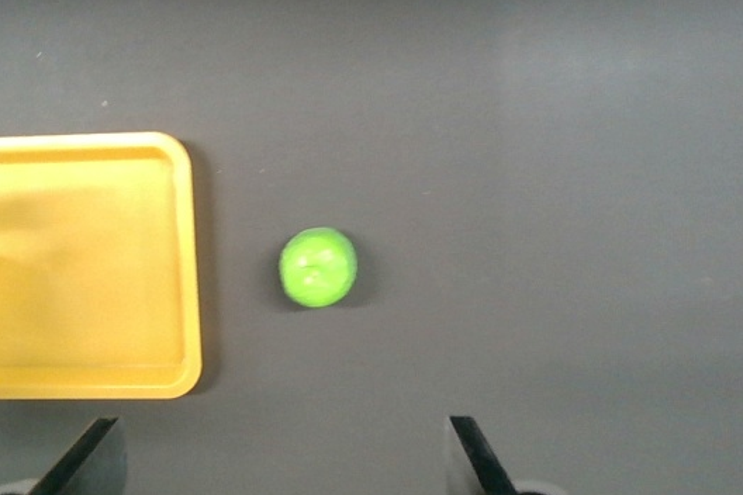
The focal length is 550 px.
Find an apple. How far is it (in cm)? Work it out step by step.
Position in the image: (320, 267)
Opposite edges: (310, 228), (326, 307)
Size in pixels = √((326 - 310)² + (307 - 228)²) = 81 px
Real size ≈ 7.3 cm
Depth = focal length · real size / size in pixels = 550 · 7.3 / 81 = 49.6 cm
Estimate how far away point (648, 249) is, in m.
0.534
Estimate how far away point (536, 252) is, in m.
0.540
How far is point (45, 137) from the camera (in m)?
0.527
